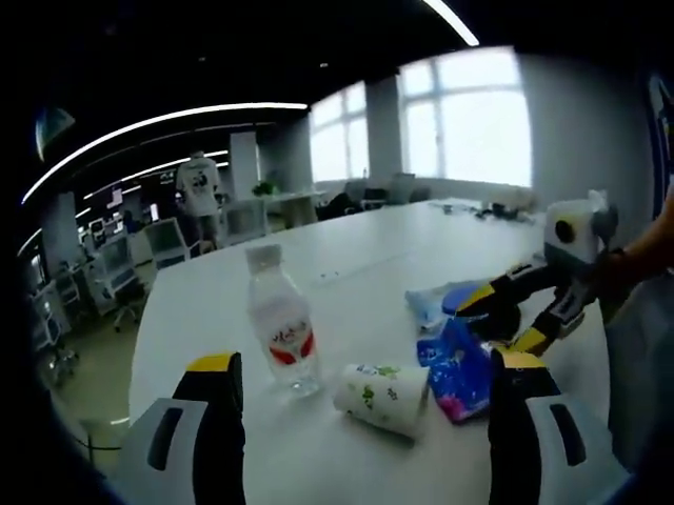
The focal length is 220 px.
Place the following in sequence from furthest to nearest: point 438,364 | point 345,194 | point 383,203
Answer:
point 345,194
point 383,203
point 438,364

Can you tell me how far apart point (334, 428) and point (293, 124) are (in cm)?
569.9

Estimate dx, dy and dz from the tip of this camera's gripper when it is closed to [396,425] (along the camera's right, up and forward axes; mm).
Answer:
(32, -85, 20)

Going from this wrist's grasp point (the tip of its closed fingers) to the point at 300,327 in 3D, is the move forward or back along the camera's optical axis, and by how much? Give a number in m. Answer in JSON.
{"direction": "forward", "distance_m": 0.066}

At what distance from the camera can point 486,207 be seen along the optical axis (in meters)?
1.28

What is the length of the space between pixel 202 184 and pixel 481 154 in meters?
3.09

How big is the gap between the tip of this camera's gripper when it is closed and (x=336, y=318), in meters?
0.25

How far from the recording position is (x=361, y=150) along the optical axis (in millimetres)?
3330

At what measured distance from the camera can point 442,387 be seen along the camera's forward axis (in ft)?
0.69

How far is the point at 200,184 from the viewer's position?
187.4 centimetres

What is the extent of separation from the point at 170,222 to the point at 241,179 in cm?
381.4

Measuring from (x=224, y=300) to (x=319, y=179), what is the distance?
4.29 m

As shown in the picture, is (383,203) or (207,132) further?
(207,132)

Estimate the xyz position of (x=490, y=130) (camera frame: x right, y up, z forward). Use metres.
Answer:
(1.424, 1.409, 1.847)

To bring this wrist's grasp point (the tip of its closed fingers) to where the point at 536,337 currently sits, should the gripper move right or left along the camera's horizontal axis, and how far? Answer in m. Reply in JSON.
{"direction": "right", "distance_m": 0.147}

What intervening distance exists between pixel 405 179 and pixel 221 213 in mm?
1958

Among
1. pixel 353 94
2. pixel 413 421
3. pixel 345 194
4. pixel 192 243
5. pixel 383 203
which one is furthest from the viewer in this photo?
pixel 353 94

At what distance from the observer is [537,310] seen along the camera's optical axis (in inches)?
12.29

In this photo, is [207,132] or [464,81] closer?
[464,81]

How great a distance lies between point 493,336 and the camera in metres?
0.27

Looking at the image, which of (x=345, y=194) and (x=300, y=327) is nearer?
(x=300, y=327)

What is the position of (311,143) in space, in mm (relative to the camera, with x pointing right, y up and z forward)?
(-1035, 2470, 4233)

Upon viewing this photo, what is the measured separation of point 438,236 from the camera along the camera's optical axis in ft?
2.54

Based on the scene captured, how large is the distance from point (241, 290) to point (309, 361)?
0.35 meters

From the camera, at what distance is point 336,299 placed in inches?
16.77

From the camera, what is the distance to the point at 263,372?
251mm

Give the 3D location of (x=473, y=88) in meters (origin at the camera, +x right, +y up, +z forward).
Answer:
(1.302, 1.963, 1.761)
